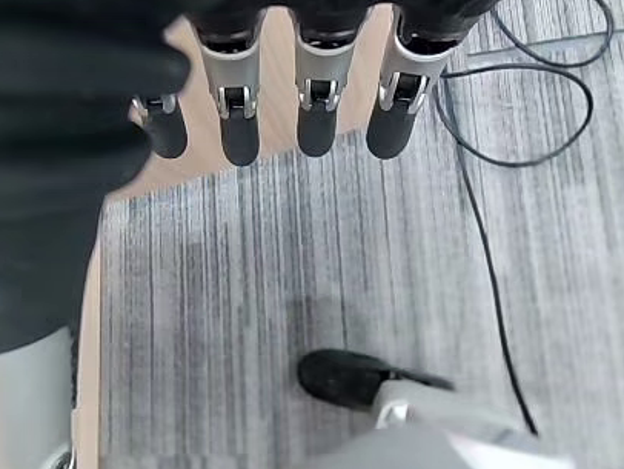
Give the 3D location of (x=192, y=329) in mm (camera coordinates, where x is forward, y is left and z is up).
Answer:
(620, 156, -126)

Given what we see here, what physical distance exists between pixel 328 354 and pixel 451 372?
0.445 feet

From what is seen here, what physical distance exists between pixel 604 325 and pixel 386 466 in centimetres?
46.3

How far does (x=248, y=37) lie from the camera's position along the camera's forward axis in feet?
0.403

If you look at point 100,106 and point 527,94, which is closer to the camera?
point 100,106

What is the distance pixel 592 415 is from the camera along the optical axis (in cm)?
56.8

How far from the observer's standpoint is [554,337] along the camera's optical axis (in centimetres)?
58.6

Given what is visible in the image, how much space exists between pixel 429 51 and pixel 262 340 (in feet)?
1.704

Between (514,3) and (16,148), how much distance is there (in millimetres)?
727

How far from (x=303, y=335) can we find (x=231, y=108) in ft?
1.560

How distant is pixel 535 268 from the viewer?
60.3 cm

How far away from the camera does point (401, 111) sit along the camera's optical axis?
163 mm

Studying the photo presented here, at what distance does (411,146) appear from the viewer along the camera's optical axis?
0.643 meters

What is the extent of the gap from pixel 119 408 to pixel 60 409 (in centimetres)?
60.8

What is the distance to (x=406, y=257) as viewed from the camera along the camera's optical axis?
616 millimetres

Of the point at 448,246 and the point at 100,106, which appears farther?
the point at 448,246

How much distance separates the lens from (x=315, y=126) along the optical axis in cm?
18.6

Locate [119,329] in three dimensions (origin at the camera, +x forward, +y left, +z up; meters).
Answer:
(0.629, 0.263, -0.131)

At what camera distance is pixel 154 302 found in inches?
24.89

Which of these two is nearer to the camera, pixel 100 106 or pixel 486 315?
pixel 100 106

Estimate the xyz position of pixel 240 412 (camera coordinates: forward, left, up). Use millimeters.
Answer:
(593, 89, -222)
